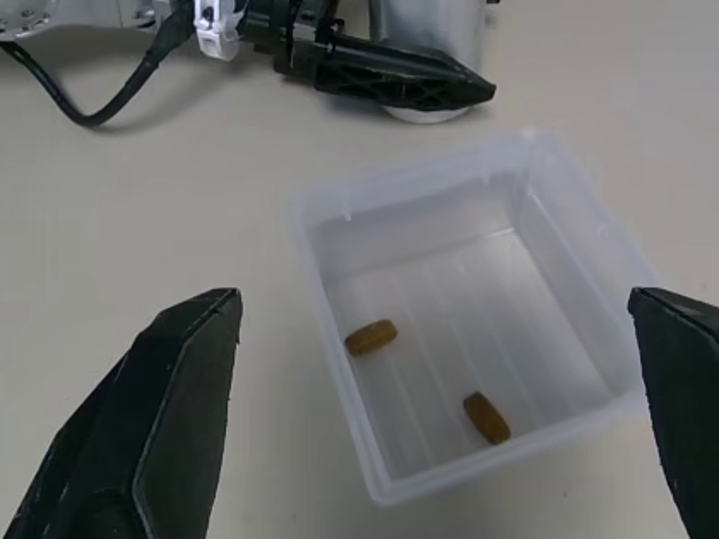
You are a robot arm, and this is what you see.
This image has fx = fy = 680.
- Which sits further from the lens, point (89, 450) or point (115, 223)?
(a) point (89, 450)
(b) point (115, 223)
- (b)
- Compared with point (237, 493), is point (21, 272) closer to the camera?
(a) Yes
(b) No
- (b)
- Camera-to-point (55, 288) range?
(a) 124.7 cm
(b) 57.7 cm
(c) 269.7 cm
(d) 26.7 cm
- (d)
